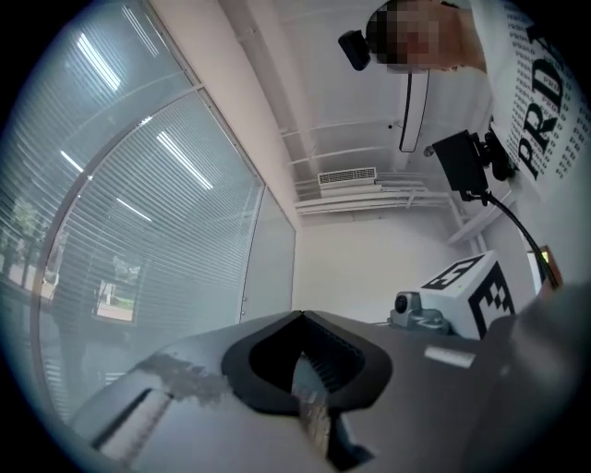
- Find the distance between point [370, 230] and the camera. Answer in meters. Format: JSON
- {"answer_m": 2.690}
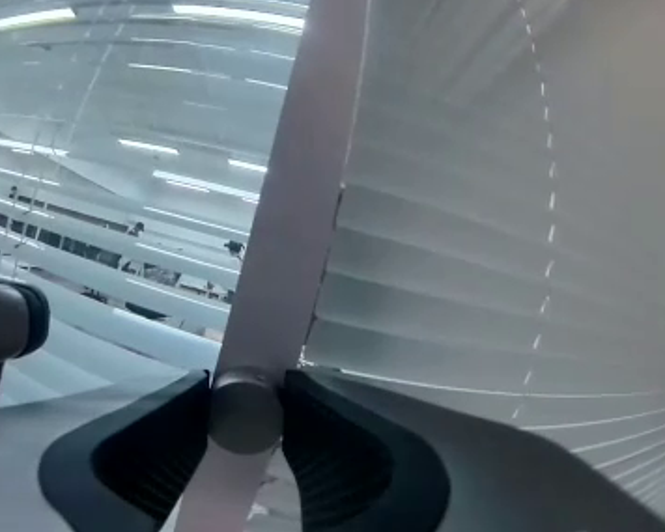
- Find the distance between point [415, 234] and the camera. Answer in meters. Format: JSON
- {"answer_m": 0.164}
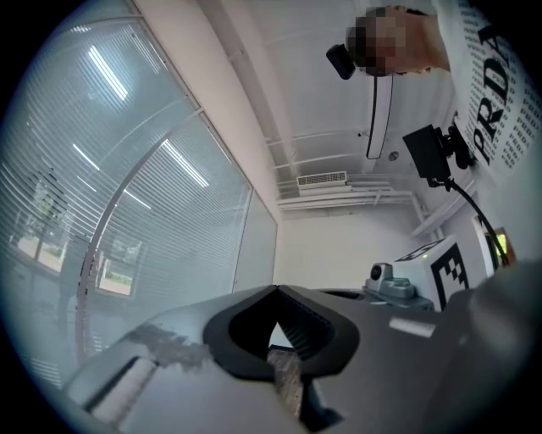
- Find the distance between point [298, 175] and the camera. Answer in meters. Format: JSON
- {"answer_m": 3.032}
